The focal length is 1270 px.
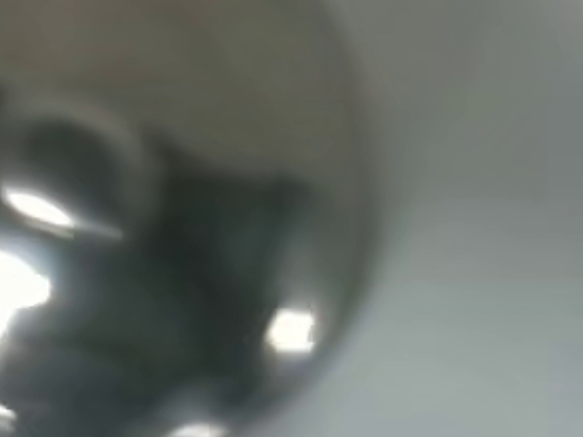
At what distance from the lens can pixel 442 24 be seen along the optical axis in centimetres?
24.8

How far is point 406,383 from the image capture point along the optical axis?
0.801 feet

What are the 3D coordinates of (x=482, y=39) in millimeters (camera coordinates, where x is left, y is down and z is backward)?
(-37, -34, -249)

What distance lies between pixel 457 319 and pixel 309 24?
63 mm

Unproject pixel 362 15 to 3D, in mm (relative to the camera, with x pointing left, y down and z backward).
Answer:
(-13, -38, -247)

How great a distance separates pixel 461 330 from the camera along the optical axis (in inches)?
9.66

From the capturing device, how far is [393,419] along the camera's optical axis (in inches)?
9.60

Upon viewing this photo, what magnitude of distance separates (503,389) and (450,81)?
2.37 inches

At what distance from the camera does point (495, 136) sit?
0.248m

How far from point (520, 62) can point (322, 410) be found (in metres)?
0.077

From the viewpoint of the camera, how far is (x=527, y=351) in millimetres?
246

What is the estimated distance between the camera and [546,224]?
0.248m

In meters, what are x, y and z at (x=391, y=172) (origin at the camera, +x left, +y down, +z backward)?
(-0.019, -0.009, -0.246)

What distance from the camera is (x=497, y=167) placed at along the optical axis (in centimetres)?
24.8

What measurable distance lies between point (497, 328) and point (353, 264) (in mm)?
31

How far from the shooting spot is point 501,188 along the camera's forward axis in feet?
0.812
